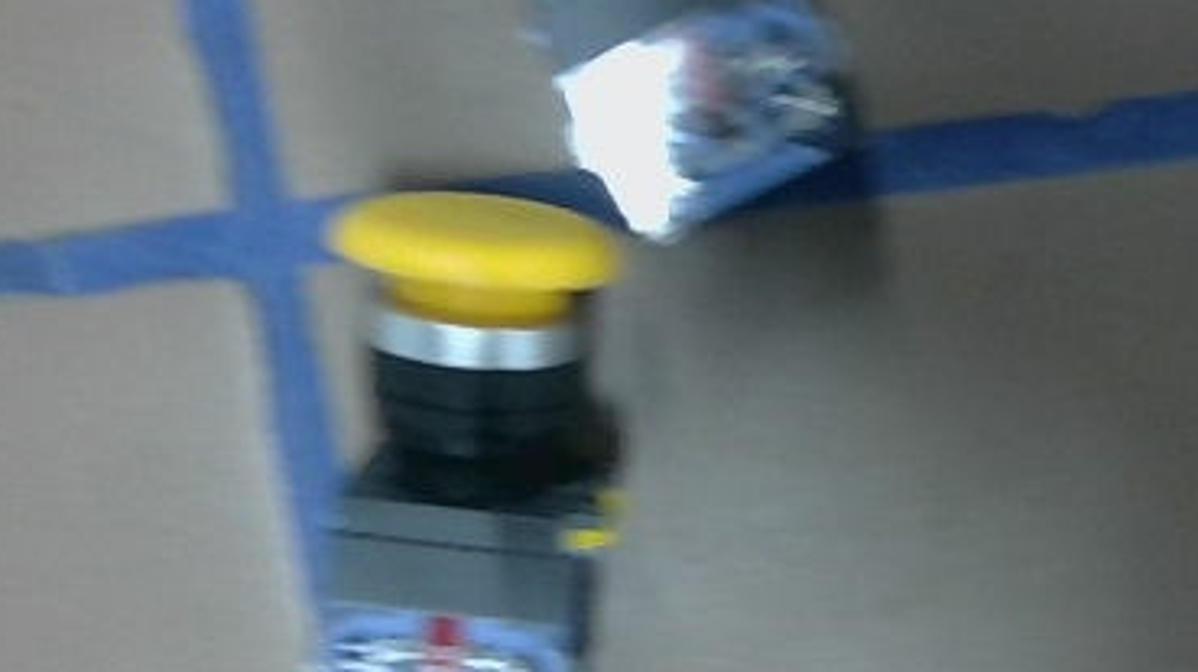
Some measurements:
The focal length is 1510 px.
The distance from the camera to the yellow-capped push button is 0.210 m.
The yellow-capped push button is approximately 0.019 m in width.
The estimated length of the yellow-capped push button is 0.038 m.
